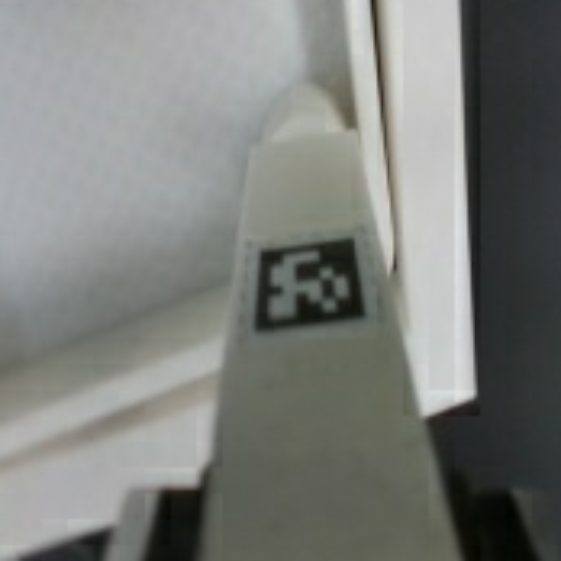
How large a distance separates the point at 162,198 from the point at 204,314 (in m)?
0.028

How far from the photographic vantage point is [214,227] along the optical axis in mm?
190

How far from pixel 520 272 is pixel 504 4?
58 mm

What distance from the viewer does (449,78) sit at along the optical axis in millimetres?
146

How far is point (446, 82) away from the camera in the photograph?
0.146m

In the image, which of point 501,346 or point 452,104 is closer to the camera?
point 452,104

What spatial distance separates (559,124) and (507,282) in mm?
37

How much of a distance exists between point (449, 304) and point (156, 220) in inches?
4.16

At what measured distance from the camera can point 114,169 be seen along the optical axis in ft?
0.610

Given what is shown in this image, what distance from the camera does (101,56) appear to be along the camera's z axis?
0.580ft

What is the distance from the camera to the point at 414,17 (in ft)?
0.468

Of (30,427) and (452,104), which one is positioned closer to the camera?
(452,104)

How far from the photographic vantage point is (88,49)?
17.6cm

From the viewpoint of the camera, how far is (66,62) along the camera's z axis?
0.178 metres

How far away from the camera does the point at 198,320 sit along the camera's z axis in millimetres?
186

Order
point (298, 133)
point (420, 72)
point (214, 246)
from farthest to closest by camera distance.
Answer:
point (214, 246), point (298, 133), point (420, 72)

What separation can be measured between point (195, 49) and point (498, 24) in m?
0.104

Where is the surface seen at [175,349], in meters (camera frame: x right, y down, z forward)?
(-0.036, 0.014, 0.180)

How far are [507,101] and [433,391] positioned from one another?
64mm

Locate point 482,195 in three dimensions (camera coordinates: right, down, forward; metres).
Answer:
(0.074, -0.018, 0.184)

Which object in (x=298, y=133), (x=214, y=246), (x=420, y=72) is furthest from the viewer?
(x=214, y=246)

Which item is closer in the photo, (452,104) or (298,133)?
(452,104)

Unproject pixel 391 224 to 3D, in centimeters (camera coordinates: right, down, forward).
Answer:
(3.5, -1.0, 16.0)
